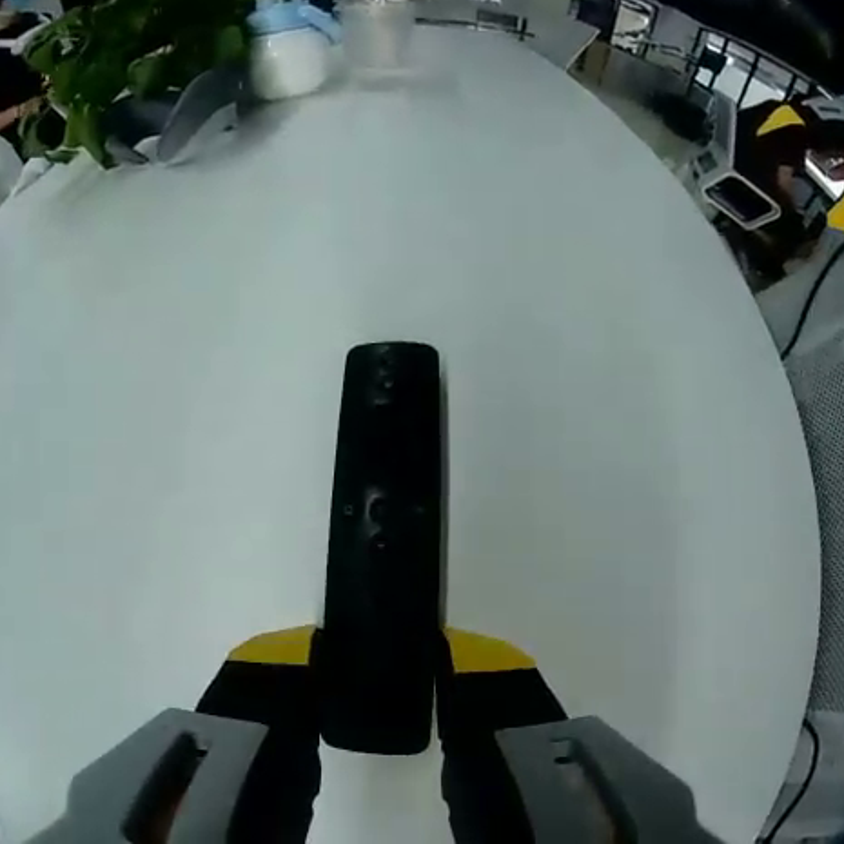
Prompt: Before the grasp: does the long black remote control near x=376, y=639 fit within a 8cm grip aperture?
[A] Yes
[B] No
Response: A

Prompt: How far into the scene is the long black remote control near x=376, y=639, counting from the camera?
[A] 23cm
[B] 11cm
Response: B

